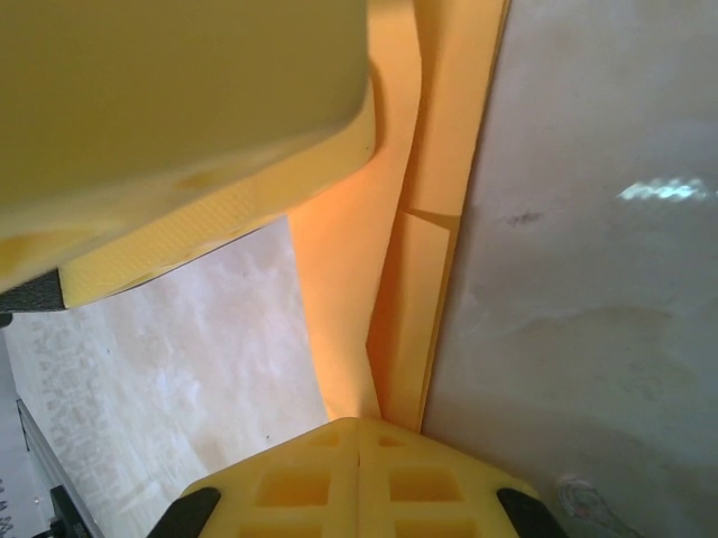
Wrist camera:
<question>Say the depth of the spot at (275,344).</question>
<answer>The spot at (275,344) sits about 11.3 centimeters away.</answer>
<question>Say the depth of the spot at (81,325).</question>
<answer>The spot at (81,325) sits about 25.0 centimeters away.</answer>
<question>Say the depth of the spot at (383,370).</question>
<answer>The spot at (383,370) sits about 8.6 centimeters away.</answer>
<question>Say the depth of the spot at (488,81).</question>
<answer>The spot at (488,81) sits about 6.2 centimeters away.</answer>
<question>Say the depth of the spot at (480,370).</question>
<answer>The spot at (480,370) sits about 7.2 centimeters away.</answer>
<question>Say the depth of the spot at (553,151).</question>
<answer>The spot at (553,151) sits about 5.8 centimeters away.</answer>
